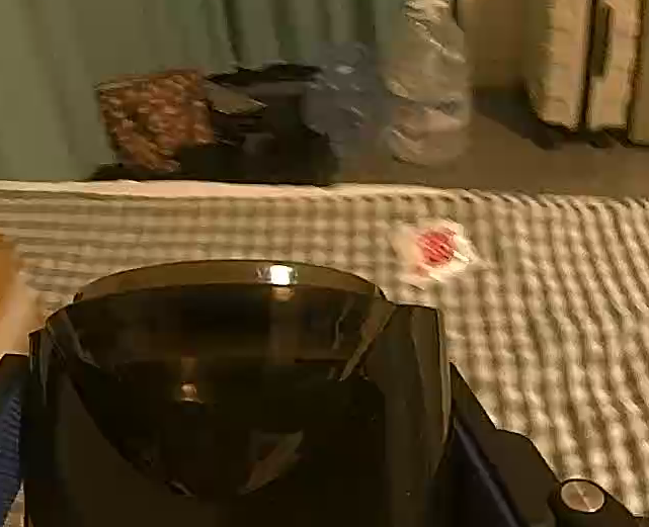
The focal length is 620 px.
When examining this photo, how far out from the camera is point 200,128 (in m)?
1.760

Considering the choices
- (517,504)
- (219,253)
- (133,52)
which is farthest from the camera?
(133,52)

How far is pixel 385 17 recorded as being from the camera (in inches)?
78.44

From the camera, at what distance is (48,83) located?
1.238m

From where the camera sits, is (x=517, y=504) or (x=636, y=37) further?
(x=636, y=37)

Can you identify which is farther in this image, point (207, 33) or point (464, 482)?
point (207, 33)

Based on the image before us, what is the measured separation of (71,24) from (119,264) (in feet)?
3.354

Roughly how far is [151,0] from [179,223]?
143.2 centimetres

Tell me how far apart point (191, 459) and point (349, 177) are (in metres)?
1.590

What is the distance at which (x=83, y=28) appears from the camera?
4.547 feet

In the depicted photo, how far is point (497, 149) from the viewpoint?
5.702ft

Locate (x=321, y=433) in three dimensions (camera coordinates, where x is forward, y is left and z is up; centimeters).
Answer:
(8.6, 0.0, -2.4)

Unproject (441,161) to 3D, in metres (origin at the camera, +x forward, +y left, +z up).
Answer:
(1.685, -0.327, 0.275)

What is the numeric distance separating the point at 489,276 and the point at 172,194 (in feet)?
1.041

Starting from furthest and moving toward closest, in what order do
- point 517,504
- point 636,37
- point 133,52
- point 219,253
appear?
point 133,52 → point 636,37 → point 219,253 → point 517,504

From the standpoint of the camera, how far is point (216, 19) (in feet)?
6.661

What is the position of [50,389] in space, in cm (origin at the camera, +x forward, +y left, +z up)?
(9.0, 4.2, -2.1)

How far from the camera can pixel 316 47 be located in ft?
6.979

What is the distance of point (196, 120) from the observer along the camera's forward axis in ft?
5.773

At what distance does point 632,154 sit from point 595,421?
1.537m

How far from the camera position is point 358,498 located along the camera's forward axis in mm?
85

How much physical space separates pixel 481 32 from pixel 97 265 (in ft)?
5.696

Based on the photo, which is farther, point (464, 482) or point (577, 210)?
point (577, 210)
